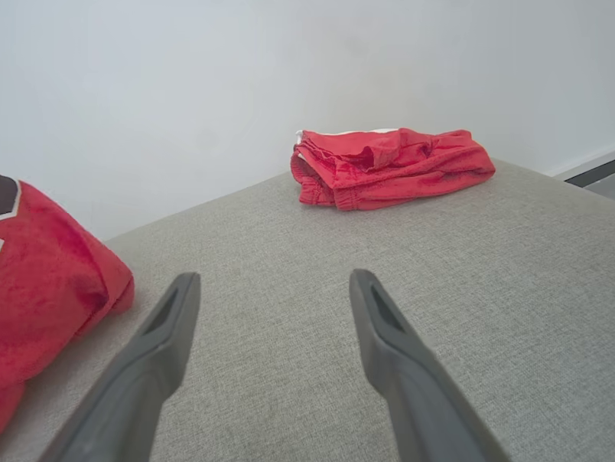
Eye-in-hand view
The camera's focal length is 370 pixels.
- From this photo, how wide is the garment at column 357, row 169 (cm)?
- 6.1 cm.
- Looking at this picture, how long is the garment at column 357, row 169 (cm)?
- 18.9 cm.
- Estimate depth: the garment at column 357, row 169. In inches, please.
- 12.6 in.
